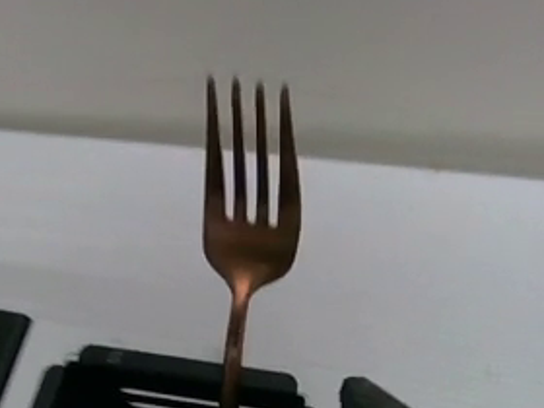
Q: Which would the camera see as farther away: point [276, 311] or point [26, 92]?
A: point [26, 92]
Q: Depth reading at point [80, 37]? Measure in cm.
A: 39.6
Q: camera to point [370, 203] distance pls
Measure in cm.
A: 41.3
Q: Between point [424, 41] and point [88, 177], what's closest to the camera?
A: point [424, 41]
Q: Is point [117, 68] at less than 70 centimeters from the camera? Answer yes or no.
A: yes
